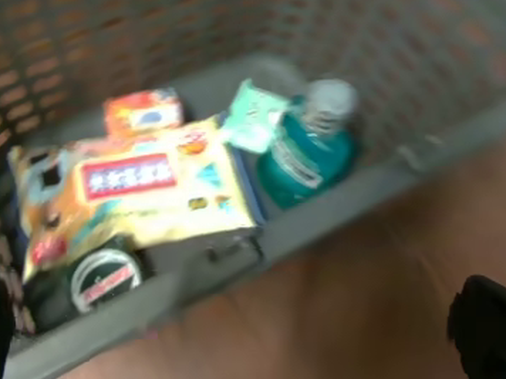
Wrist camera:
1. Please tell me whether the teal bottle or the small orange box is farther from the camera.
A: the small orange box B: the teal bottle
A
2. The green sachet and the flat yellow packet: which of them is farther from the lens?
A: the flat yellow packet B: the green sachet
B
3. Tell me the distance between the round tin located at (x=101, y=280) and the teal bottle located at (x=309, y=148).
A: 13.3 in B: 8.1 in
B
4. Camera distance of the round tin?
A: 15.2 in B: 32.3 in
A
